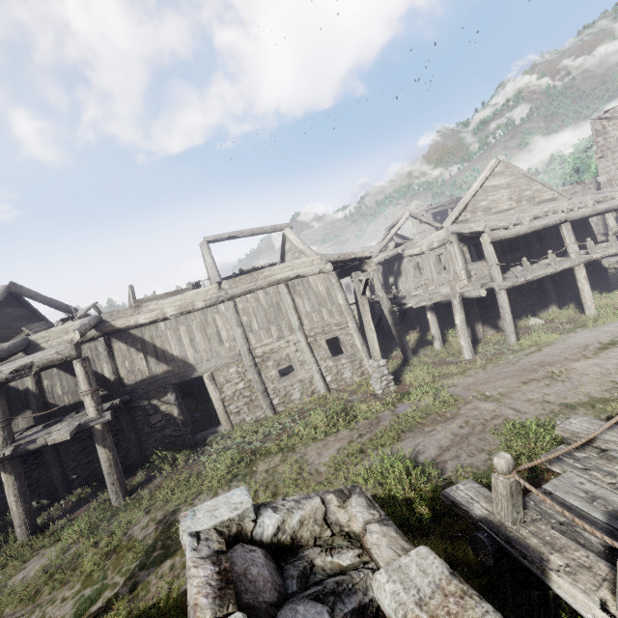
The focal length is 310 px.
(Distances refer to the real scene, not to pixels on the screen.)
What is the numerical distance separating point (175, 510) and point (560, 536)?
27.0 feet

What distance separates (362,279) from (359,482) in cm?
704

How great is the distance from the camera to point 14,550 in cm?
810

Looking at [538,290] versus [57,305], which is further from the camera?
[538,290]

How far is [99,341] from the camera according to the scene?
11.3 meters

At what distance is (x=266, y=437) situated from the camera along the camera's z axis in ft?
35.8

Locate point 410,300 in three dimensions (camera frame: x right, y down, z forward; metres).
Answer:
(5.51, -0.44, 16.72)

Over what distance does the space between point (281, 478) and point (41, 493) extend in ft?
29.3

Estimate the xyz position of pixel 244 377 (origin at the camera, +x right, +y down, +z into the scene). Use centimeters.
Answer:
(-263, 278, 1263)

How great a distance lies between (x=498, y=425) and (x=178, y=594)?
7902 mm

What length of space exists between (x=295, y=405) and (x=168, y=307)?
6.49m

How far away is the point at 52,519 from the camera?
919 centimetres

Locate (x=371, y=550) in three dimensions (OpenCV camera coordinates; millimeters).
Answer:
(445, 1729, 2209)

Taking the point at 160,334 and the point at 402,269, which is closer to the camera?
the point at 160,334

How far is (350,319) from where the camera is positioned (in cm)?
1402

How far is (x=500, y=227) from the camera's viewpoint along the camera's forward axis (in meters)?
14.7

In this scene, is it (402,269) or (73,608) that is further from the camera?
(402,269)

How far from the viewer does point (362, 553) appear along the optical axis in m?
2.18

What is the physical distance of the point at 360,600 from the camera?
6.11 feet

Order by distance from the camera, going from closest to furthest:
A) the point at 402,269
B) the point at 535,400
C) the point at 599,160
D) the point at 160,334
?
the point at 535,400, the point at 160,334, the point at 402,269, the point at 599,160

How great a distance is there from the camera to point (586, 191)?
27.4 meters

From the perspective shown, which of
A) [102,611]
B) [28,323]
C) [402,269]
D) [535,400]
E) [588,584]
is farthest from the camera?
[402,269]

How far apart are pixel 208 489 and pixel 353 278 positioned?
8.36 metres
